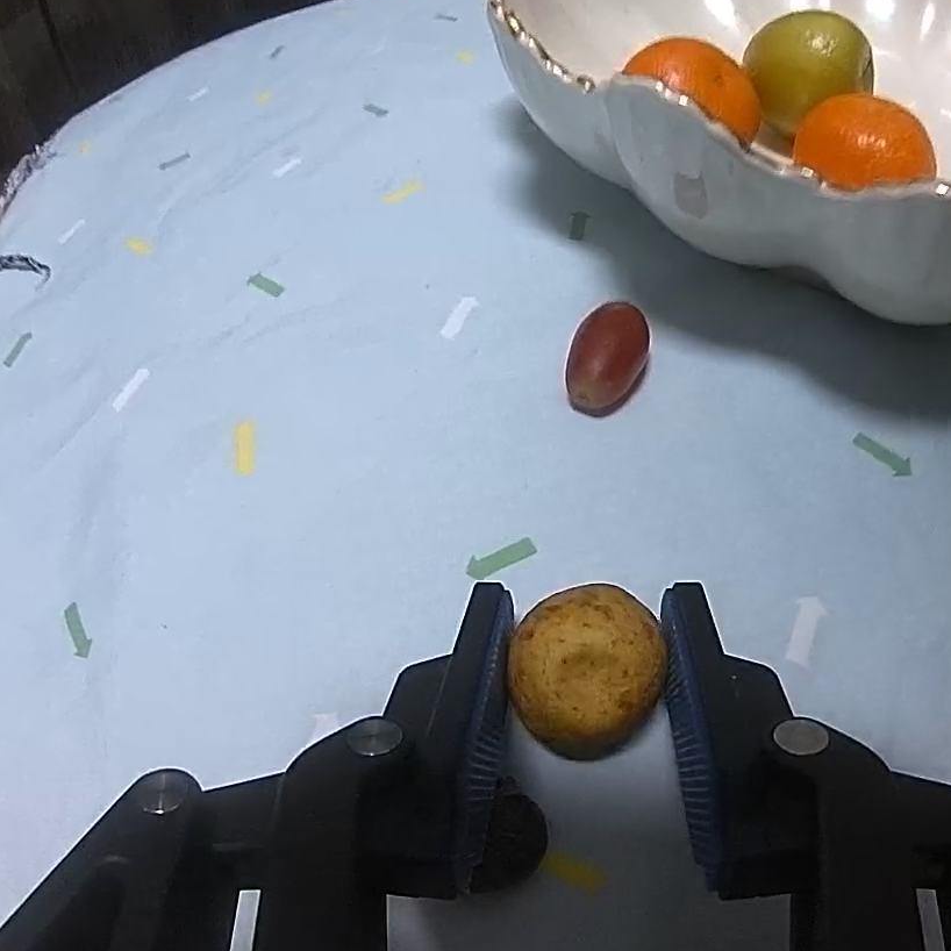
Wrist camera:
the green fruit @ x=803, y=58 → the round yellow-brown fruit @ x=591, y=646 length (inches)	7
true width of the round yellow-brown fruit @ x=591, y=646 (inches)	1
